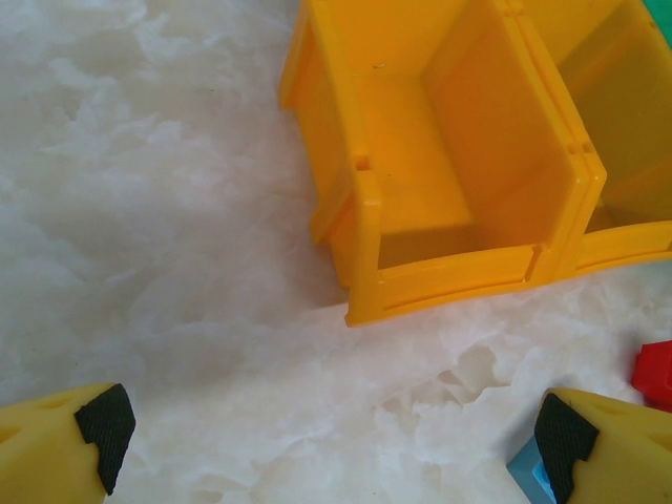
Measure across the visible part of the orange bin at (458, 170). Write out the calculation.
True span ≈ 14.3 cm
Opposite edges: (313, 167), (579, 107)
Span in pixels = √((579 − 313)² + (167 − 107)²) = 273 px
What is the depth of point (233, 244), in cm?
21.9
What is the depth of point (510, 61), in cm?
22.2
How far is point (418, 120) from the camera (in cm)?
28.3
